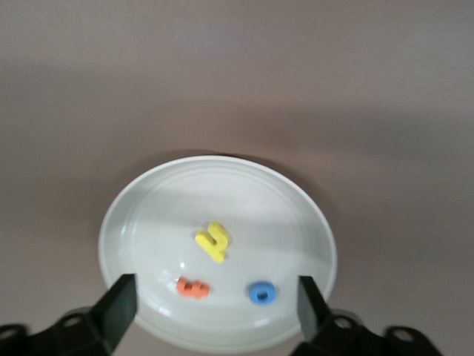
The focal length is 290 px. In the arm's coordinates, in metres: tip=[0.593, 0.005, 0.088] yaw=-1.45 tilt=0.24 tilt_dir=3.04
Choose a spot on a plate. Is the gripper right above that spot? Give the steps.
Plate: pixel (297, 215)
Spot straight below the gripper: (230, 214)
Error right in the picture ≈ 0.056 m
Error up in the picture ≈ 0.002 m
Picture right, in the arm's axes = (cos(yaw), sin(yaw)) = (cos(-1.45), sin(-1.45)) = (0.121, -0.993)
Picture up, in the arm's axes = (-sin(yaw), cos(yaw)) = (0.993, 0.121)
Move = error right × picture right + error up × picture up = 0.056 × (0.121, -0.993) + 0.002 × (0.993, 0.121) = (0.009, -0.055) m
Target = tip + move = (0.593, 0.005) + (0.009, -0.055) = (0.602, -0.050) m
Distance to move = √(0.009² + (-0.055)²) = 0.056 m
Lined up (within 0.02 m)? 0.056 ≥ 0.02, so no
